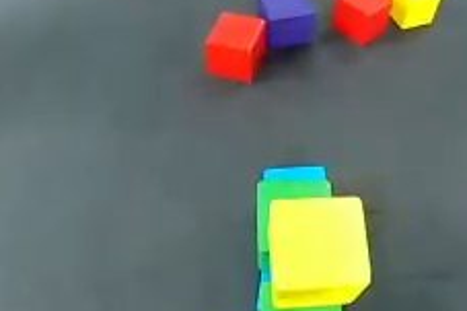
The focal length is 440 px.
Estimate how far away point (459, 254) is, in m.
0.232
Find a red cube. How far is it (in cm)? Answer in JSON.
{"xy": [361, 11], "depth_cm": 26.4}
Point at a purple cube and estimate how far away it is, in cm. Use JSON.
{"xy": [289, 11], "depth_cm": 25.7}
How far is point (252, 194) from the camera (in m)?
0.237
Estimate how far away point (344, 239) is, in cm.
13.5
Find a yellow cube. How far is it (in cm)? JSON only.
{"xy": [315, 233], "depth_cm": 13.6}
